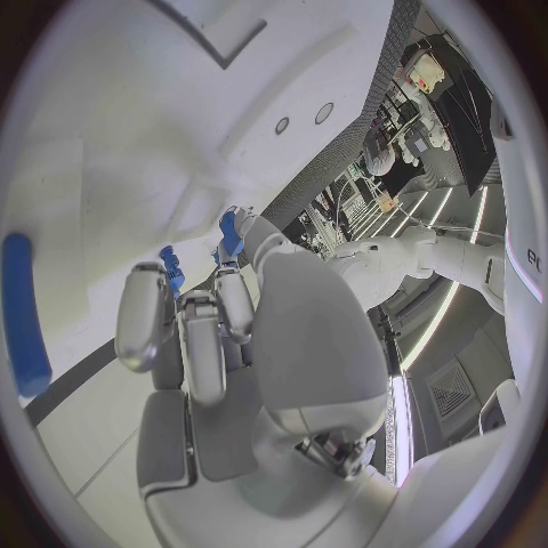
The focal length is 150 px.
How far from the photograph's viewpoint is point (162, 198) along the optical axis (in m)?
0.078

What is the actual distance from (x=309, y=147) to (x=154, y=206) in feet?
0.561

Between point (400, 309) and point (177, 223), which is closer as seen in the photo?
point (177, 223)

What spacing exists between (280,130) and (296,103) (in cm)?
2.1

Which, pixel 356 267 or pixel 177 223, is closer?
pixel 177 223

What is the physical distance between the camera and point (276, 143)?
0.110 meters

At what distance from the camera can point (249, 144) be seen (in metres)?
0.090

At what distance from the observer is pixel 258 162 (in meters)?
0.117

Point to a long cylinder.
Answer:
(23,309)

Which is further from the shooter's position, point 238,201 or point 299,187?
point 299,187

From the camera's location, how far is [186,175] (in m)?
0.080

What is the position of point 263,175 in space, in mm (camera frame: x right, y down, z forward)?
(-6, -80, 144)

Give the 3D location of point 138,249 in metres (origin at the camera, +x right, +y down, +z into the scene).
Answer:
(-0.097, -0.015, 0.090)

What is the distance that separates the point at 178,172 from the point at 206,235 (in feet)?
0.305

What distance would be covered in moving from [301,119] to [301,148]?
0.168ft

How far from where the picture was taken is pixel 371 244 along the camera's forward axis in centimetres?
23.7

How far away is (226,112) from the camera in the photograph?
63mm

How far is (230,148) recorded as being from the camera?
85 mm
